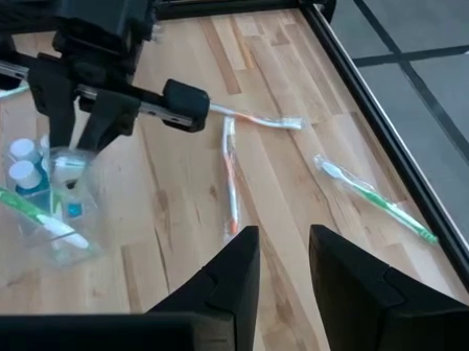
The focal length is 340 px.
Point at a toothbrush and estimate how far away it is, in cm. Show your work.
Position in the image: (366, 191)
Opposite edges: (315, 157), (437, 239)
Size in the image = √((437 − 315)² + (239 − 157)²) = 147 px
Actual size ≈ 20.0 cm
Depth = focal length × actual size ÷ size in the image = 340 × 20.0 ÷ 147 = 46.3 cm
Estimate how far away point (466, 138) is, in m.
1.740
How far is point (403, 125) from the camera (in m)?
1.713
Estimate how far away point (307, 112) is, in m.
0.553
